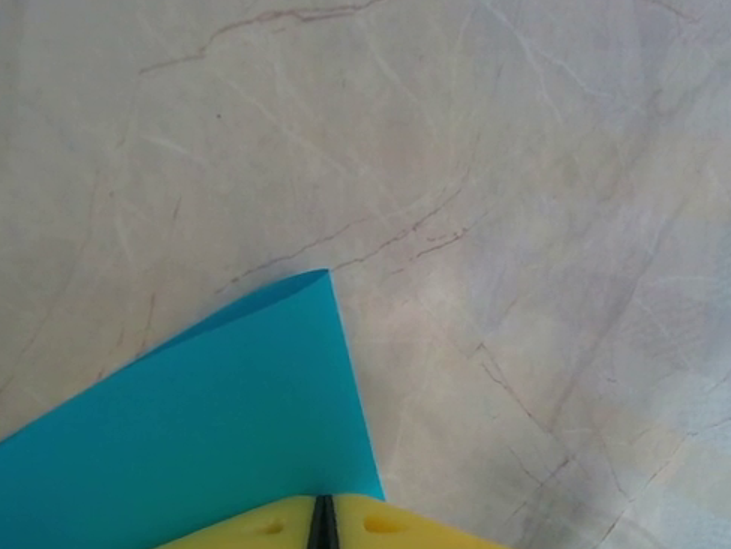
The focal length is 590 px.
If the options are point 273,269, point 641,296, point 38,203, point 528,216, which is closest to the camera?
point 38,203

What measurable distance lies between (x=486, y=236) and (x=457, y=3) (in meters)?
0.036

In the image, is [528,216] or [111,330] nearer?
[111,330]

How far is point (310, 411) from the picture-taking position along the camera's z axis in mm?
82

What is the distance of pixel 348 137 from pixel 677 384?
153 millimetres

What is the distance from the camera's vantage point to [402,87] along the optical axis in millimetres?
79

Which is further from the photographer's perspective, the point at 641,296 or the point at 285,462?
the point at 641,296

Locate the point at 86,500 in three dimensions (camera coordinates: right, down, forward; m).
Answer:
(-0.031, 0.025, 0.062)

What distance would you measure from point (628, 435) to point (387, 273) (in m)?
0.117

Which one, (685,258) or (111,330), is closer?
(111,330)

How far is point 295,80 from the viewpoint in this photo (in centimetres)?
6.8

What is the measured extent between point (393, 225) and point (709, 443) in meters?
0.198

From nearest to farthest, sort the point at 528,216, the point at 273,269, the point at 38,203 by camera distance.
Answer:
the point at 38,203 < the point at 273,269 < the point at 528,216

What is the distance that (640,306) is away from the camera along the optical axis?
5.86 inches

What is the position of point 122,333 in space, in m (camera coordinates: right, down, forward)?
(-0.027, 0.006, 0.062)

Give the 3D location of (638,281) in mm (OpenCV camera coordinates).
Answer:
(64, 2, 144)

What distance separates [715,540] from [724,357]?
128mm

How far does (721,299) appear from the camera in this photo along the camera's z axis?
0.610ft

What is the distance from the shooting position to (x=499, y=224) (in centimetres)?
10.2

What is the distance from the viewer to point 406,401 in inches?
3.87

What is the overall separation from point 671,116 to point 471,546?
104 millimetres

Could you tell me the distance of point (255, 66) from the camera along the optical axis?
2.54 inches

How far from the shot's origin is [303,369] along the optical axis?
0.079 m
